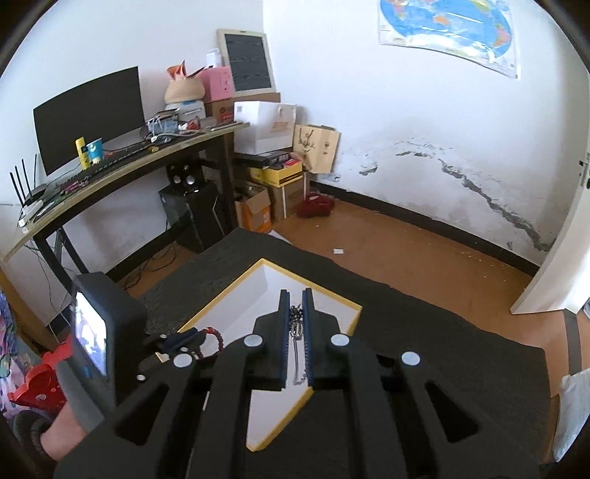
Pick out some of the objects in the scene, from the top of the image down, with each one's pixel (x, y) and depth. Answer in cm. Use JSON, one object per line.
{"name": "pink box", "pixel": [218, 82], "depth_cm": 108.1}
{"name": "white cardboard box", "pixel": [271, 128], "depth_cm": 130.6}
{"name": "brown paper bag", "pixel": [317, 145], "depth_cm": 149.6}
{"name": "black computer case", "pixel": [197, 218], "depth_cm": 114.4}
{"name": "white cardboard box", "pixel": [234, 313], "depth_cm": 47.8}

